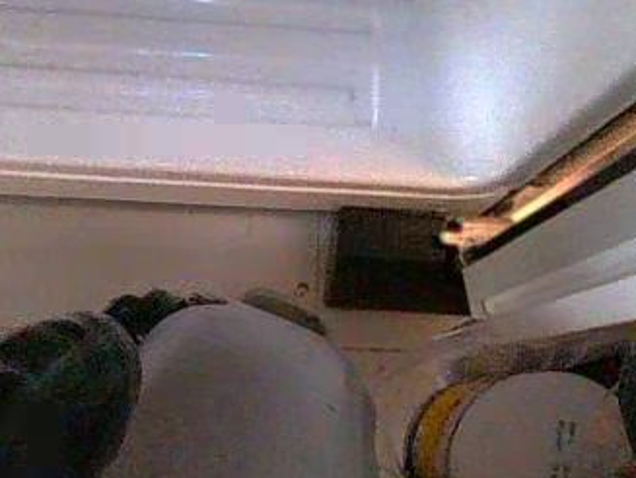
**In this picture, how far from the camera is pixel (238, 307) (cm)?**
17 centimetres

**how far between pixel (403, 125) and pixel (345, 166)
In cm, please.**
4 centimetres

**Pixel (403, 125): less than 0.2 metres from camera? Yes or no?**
No

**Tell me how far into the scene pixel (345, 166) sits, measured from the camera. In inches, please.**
15 inches

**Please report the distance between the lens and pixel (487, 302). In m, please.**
0.38 metres

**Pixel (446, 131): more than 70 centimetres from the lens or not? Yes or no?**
No

